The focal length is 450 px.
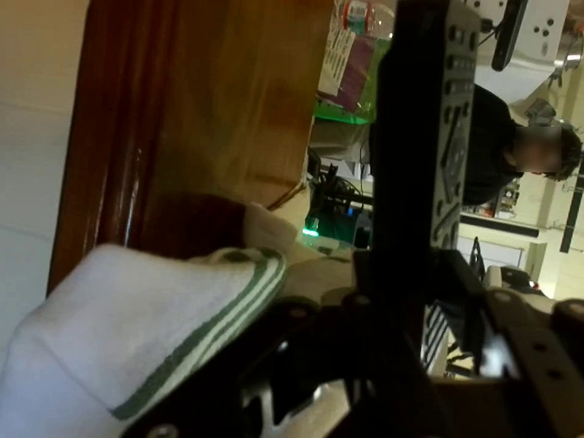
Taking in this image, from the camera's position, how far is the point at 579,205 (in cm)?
236.9

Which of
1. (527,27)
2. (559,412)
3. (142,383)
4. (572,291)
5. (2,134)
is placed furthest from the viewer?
(572,291)

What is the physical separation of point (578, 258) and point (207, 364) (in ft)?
9.73

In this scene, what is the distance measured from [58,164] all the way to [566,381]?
0.32m

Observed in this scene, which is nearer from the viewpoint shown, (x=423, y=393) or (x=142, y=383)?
(x=423, y=393)

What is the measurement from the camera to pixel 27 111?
0.32 metres

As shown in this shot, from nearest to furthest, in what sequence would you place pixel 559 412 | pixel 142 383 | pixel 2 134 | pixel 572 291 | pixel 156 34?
1. pixel 559 412
2. pixel 142 383
3. pixel 156 34
4. pixel 2 134
5. pixel 572 291

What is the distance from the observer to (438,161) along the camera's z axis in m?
0.14

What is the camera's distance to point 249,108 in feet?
0.99

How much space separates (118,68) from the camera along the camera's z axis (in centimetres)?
21.1

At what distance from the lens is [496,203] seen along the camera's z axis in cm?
261.2

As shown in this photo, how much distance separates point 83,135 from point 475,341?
0.19 m

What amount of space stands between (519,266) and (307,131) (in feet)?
8.62

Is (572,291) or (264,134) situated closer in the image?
(264,134)

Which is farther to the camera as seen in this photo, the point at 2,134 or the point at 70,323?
the point at 2,134

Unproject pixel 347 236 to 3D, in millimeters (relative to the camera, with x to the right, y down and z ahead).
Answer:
(180, 56, 1437)

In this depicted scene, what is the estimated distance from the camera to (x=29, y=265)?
0.32 m

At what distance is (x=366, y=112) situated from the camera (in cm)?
55.8

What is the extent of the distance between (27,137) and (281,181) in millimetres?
185

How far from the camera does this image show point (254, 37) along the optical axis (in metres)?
0.29

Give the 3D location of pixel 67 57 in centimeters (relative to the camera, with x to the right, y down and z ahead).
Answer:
(-14.5, -10.5, 30.5)

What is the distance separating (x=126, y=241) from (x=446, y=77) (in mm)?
162

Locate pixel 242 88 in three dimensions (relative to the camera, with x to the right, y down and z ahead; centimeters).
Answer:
(-3.1, -8.2, 28.5)
